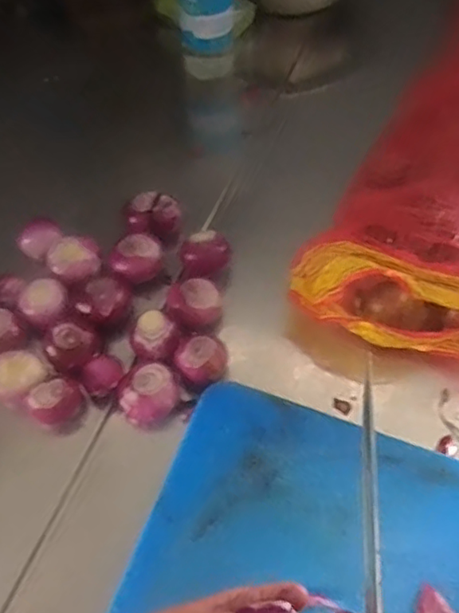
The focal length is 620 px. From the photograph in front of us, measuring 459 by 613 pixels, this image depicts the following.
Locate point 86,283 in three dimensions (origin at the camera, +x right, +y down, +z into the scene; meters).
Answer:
(-0.137, -0.022, 0.608)

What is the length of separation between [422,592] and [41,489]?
0.330m

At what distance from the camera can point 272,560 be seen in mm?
503

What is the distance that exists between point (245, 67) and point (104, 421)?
55.8 cm

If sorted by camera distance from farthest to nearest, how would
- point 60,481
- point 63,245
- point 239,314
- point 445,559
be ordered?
point 239,314
point 63,245
point 60,481
point 445,559

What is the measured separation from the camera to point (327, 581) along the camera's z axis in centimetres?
49.1

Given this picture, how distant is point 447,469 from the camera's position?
530mm

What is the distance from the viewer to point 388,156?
26.05 inches

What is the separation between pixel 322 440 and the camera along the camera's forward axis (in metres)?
0.542

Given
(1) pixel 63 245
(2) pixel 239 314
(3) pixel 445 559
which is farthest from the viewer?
(2) pixel 239 314

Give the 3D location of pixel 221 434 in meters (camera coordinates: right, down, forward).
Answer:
(-0.006, 0.110, 0.542)

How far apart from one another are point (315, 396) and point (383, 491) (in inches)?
4.22

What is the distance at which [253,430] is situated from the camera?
1.794ft

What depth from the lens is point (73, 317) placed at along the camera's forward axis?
0.606 metres

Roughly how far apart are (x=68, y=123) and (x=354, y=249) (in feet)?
1.655

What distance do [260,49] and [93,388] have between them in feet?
1.853

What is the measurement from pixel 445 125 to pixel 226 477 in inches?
16.48

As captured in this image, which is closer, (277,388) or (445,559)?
(445,559)

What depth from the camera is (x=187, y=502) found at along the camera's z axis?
51.8cm

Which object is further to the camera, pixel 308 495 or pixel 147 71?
pixel 147 71

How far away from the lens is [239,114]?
758 millimetres

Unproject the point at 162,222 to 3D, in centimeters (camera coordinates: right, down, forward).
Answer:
(-6.8, -8.6, 64.7)

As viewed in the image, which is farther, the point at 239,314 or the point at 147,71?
the point at 239,314
